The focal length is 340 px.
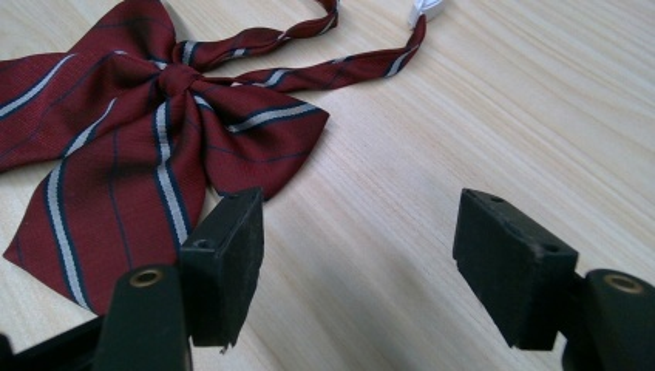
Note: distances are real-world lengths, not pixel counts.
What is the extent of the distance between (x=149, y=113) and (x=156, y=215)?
4.7 cm

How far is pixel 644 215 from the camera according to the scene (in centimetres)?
14.0

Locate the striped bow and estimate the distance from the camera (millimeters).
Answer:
(145,146), 139 millimeters

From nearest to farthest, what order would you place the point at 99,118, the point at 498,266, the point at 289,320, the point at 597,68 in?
the point at 498,266 < the point at 289,320 < the point at 99,118 < the point at 597,68

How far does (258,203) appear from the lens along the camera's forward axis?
0.091 m

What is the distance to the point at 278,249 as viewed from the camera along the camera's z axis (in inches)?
5.22

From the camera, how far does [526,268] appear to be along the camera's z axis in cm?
6.7

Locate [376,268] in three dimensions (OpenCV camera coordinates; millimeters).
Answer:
(19, 32, 130)

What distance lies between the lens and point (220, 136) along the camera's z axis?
13.9 centimetres

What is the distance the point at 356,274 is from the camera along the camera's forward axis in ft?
0.425

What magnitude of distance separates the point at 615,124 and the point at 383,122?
0.357ft

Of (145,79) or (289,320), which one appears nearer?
(289,320)

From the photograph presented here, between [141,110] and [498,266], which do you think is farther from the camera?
[141,110]

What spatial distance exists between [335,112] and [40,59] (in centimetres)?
13.7

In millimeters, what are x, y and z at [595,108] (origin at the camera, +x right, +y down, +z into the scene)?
(128, -36, 159)

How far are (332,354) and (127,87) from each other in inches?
5.61

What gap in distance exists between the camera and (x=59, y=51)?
16.7 cm

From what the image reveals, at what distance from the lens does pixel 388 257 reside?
0.132 m
